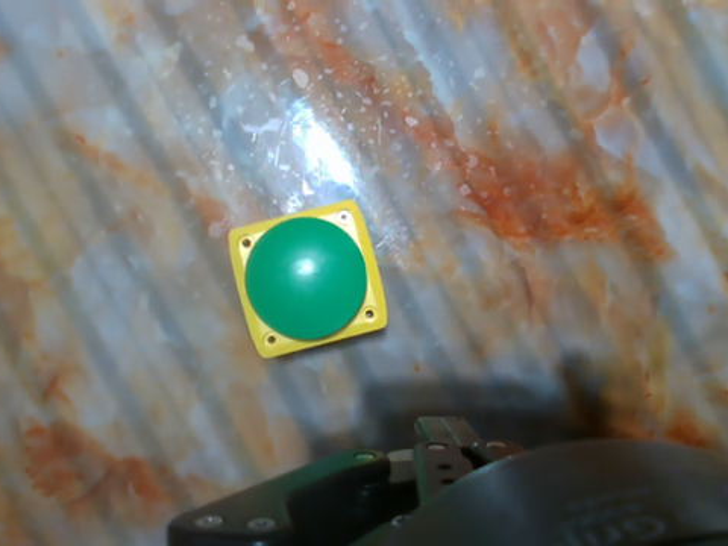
I'm trying to figure out if the surface at (269, 225) or the surface at (696, 196) is closer to the camera. Which?
A. the surface at (696, 196)
B. the surface at (269, 225)
Answer: B
From the camera, how far is the surface at (290, 373)?
A. 16.6 inches
B. 11.1 inches
Answer: A
what depth is the surface at (108, 188) at
A. 41.0 inches
B. 25.9 inches
C. 16.4 inches
Answer: C
Camera distance of the surface at (660, 337)?
A. 27.7 inches
B. 17.0 inches
C. 10.4 inches
Answer: B
